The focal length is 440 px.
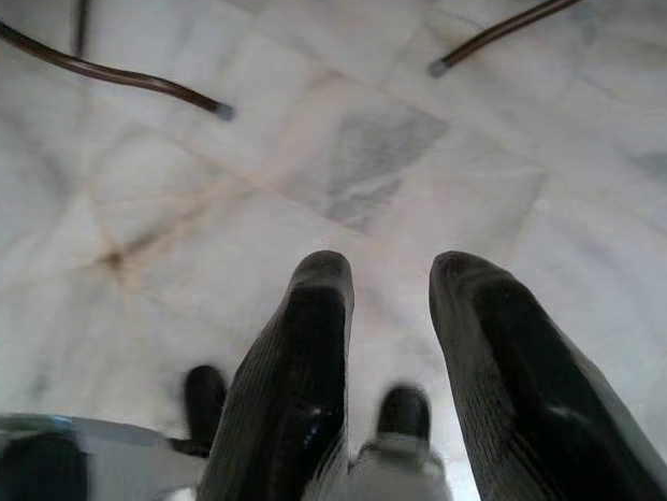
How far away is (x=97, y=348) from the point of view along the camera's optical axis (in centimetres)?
67.2

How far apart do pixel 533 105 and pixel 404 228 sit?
349mm

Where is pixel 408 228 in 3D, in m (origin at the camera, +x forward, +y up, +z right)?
(0.691, 0.036, 0.119)

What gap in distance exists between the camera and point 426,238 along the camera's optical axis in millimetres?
686

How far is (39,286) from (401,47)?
2.518ft

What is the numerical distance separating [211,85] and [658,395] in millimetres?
880

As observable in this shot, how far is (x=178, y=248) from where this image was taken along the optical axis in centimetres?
71.1

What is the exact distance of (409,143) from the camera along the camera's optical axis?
738 mm

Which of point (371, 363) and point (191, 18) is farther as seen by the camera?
point (191, 18)

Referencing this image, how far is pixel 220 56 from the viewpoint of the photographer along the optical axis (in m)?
0.816

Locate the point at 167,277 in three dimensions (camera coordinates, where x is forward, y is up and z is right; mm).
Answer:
(696, -44, -269)

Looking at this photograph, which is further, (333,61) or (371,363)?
(333,61)

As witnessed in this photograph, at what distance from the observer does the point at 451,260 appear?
0.092 meters

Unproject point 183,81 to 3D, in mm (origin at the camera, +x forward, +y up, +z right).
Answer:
(807, 319, -284)

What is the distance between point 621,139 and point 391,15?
48.2cm

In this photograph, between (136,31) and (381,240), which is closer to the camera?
(381,240)

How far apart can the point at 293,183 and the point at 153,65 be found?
37.9 centimetres

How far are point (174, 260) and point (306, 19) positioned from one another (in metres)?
0.524

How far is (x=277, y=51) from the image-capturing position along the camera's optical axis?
0.817m

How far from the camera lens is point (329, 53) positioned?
31.98 inches

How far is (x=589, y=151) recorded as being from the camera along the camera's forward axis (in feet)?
2.506
